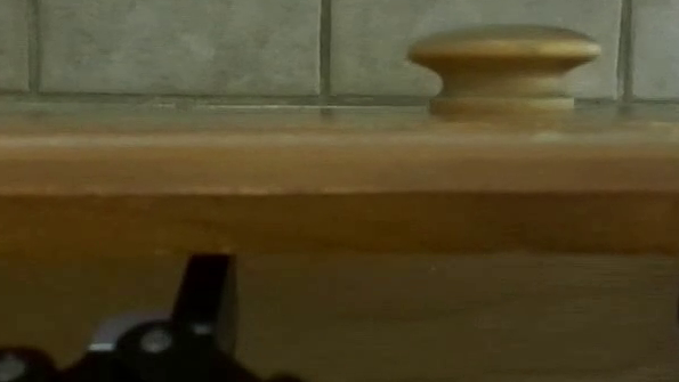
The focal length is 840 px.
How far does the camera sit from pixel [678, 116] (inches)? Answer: Somewhere near 34.8 inches.
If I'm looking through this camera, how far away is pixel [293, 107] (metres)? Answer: Approximately 0.881 metres.
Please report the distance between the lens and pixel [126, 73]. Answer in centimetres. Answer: Pixel [126, 73] sits about 87.6 centimetres away.
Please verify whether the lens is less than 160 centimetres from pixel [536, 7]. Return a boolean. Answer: true
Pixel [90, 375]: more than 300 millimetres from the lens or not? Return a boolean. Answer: false
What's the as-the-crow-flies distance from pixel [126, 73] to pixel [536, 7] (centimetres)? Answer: Looks like 43.6 centimetres.
